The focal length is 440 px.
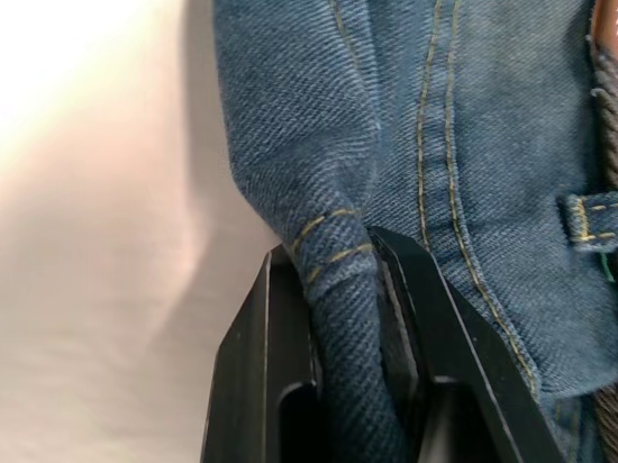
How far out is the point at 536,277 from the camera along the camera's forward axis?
10.3 cm

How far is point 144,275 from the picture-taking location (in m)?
0.105

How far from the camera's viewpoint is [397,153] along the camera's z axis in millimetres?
100

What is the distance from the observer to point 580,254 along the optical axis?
0.109 metres

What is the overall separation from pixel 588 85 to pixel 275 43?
0.292 feet

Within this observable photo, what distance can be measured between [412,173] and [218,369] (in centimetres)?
6.2

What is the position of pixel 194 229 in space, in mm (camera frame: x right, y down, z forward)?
(-28, 0, 107)

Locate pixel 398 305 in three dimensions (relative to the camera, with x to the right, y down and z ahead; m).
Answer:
(0.013, 0.011, 0.064)

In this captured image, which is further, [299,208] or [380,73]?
[380,73]

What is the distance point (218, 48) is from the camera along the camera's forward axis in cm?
8.8

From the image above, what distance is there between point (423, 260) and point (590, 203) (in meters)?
0.061

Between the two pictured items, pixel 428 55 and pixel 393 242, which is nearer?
pixel 393 242

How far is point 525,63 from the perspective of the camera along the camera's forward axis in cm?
11.6

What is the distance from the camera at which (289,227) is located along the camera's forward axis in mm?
71

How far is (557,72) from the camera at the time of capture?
11.8cm

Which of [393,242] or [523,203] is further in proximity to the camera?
[523,203]

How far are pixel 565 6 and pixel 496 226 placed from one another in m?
0.067

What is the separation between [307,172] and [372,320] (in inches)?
1.05

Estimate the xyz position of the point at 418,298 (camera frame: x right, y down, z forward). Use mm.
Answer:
(16, 10, 64)

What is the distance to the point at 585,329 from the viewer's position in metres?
0.103
